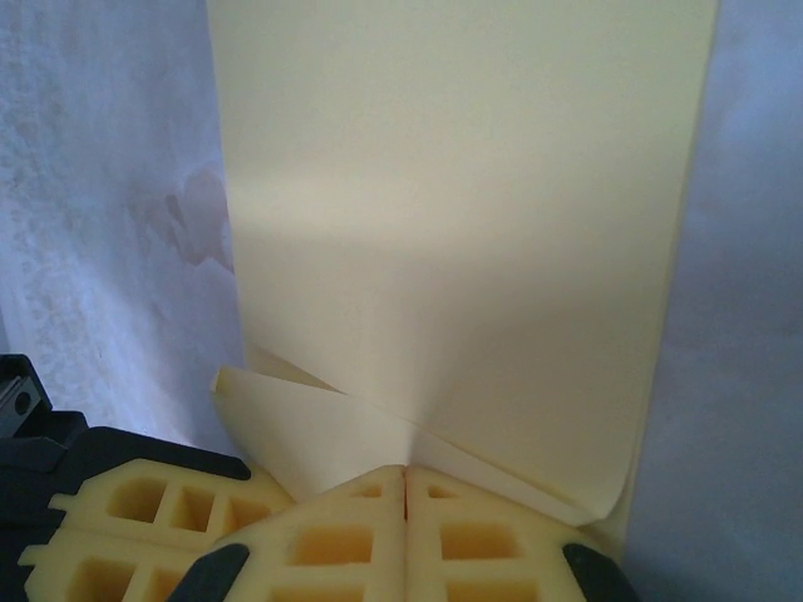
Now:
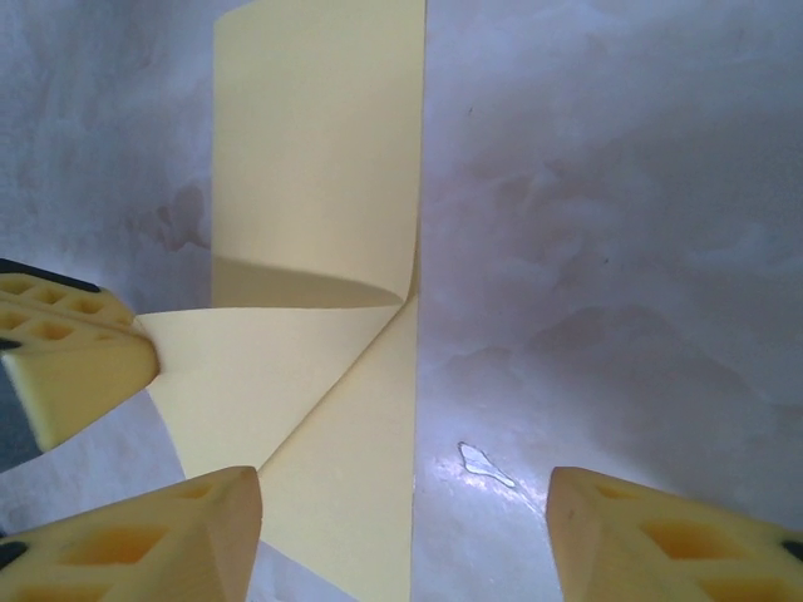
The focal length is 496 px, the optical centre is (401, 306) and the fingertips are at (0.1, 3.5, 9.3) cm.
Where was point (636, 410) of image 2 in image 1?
out of view
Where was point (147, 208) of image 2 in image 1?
[153, 194]
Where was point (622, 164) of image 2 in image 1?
out of view
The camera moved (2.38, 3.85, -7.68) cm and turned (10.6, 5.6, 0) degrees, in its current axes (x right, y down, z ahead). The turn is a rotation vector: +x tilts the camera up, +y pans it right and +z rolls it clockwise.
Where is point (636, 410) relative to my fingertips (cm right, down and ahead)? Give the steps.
In image 1: out of view, so can't triangulate
Estimated depth ≈ 10.1 cm
Right of the camera = (x − centre x) × depth / focal length = (636 − 401) × 10.1 / 496 = 4.8 cm
Down from the camera = (y − centre y) × depth / focal length = (410 − 306) × 10.1 / 496 = 2.1 cm
Offset = (right, down, depth) − fingertips = (4.8, 2.1, 10.1) − (0.1, 3.5, 9.3) = (4.7, -1.4, 0.8) cm
Is that point where the fingertips would close? maybe
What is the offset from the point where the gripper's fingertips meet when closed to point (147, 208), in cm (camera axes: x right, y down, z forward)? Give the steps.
In image 1: (153, 194)
Lens distortion: small
Corrected for the turn = (153, 194) rotated by (-10.6, -5.6, 0) degrees = (96, 284)
Disparity in y = 284 − 208 = 76 px
Pixels from centre = 284 − 306 = -22 px
Depth = (focal length × move down − pixels from centre × move ahead) / disparity = (496 × 3.85 − (-22) × (-7.68)) / 76 = (1909.6 − 168.96) / 76 = 1740.64 / 76 = 22.9 cm
Right of the camera ≈ -11.9 cm
Down from the camera ≈ -4.6 cm
Offset = (right, down, depth) − fingertips = (-11.9, -4.6, 22.9) − (0.1, 3.5, 9.3) = (-12.0, -8.1, 13.6) cm
Is that point where the fingertips would close? no
